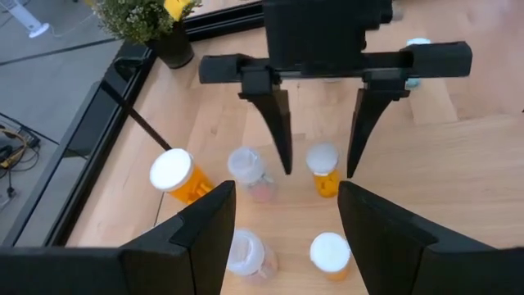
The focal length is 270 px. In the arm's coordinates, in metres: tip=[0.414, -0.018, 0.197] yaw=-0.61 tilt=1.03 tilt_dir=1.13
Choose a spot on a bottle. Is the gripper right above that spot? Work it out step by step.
Bottle: pixel (251, 259)
Spot straight below the gripper: (315, 259)
Error right in the picture ~ -0.047 m
Error up in the picture ~ 0.005 m
Picture right, in the arm's axes = (cos(yaw), sin(yaw)) = (cos(-0.61), sin(-0.61)) = (0.820, -0.573)
Picture up, in the arm's axes = (-sin(yaw), cos(yaw)) = (0.573, 0.820)
Move = error right * picture right + error up * picture up = -0.047 * (0.820, -0.573) + 0.005 * (0.573, 0.820) = (-0.036, 0.031) m
Goal = tip + move = (0.414, -0.018) + (-0.036, 0.031) = (0.378, 0.013) m
Length of the move = sqrt((-0.036)**2 + 0.031**2) = 0.048 m
Lined up (within 0.02 m)? 0.048 >= 0.02, so no
